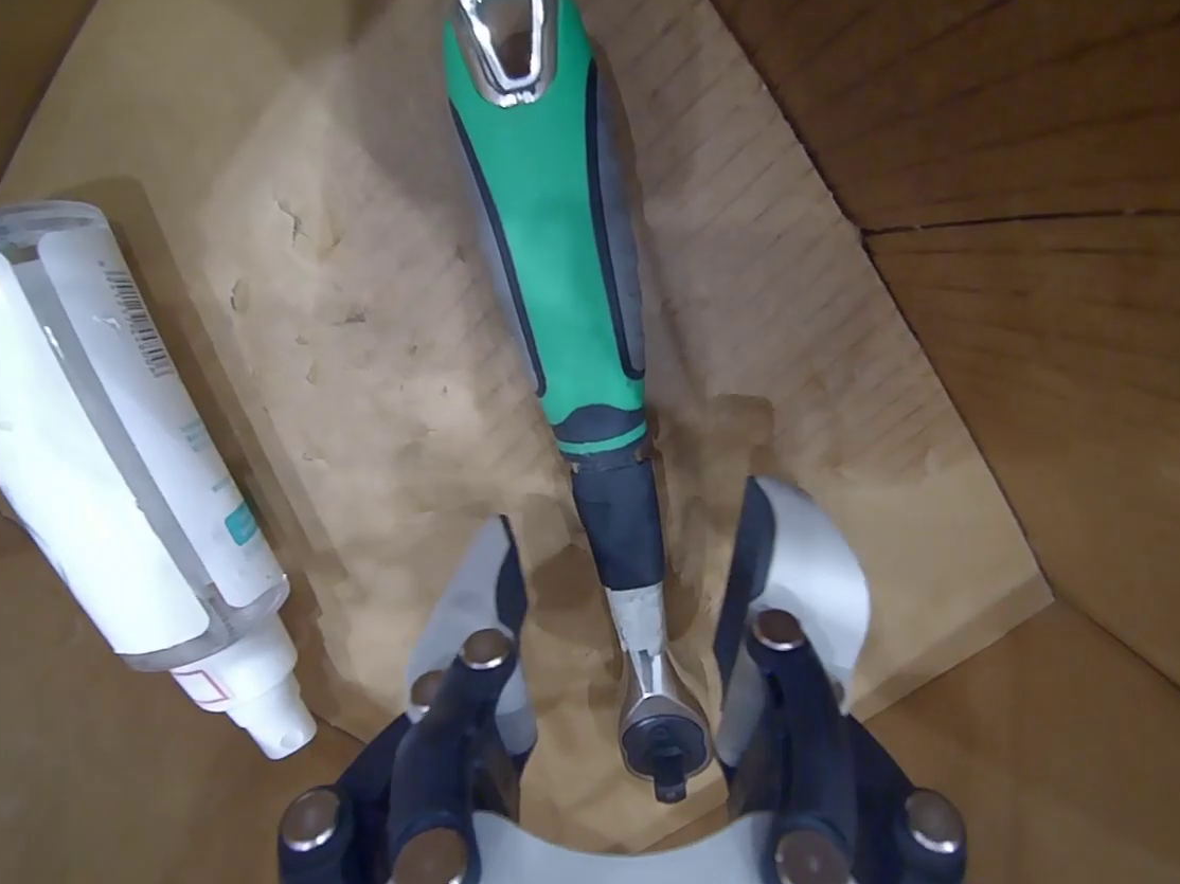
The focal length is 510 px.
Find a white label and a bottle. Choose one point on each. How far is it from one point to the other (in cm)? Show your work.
White label: pixel (104, 299), depth ~ 9.3 cm
Bottle: pixel (99, 450), depth ~ 9.4 cm
Gap across the image ~ 3.0 cm
Depth gap = 9.4 - 9.3 = 0.1 cm
Total distance = sqrt(gap across the image**2 + depth gap**2) = sqrt(3.0**2 + 0.1**2) = 3.0 cm
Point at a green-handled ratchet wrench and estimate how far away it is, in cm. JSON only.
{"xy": [522, 77], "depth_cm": 7.8}
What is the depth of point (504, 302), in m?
0.099
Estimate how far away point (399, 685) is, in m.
0.165
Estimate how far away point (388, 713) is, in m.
0.170
